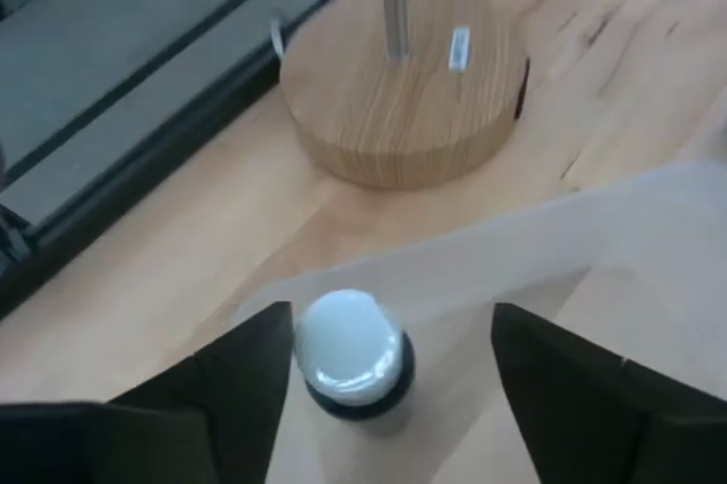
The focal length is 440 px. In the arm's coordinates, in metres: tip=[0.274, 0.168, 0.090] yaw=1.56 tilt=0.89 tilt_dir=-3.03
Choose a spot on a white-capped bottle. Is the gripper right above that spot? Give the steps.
White-capped bottle: at (352, 352)
Where the gripper would land: (405, 323)
Error right in the picture ≈ -0.014 m
Error up in the picture ≈ -0.007 m
Picture right, in the arm's axes = (cos(yaw), sin(yaw)) = (cos(1.56), sin(1.56)) = (0.011, 1.000)
Picture up, in the arm's axes = (-sin(yaw), cos(yaw)) = (-1.000, 0.011)
Move = error right × picture right + error up × picture up = -0.014 × (0.011, 1.000) + (-0.007) × (-1.000, 0.011) = (0.007, -0.014) m
New position = tip + move = (0.274, 0.168) + (0.007, -0.014) = (0.281, 0.154) m
Length of the move = √(0.007² + (-0.014)²) = 0.016 m
Lined up (within 0.02 m)? 0.016 < 0.02, so yes
